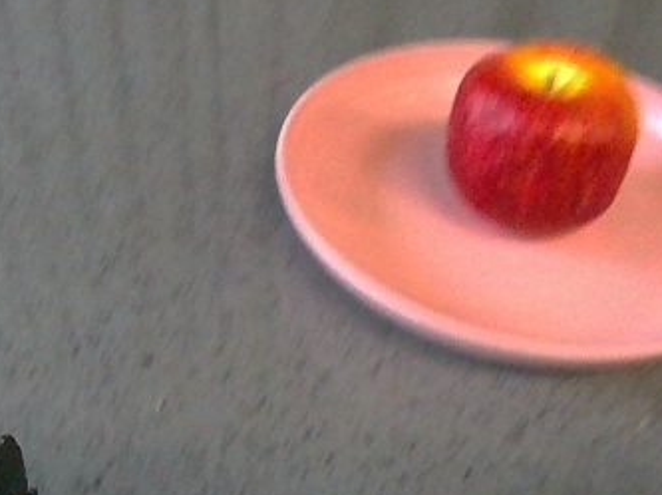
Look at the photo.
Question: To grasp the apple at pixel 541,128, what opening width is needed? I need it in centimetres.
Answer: 7

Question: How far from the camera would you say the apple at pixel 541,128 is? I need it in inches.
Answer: 11

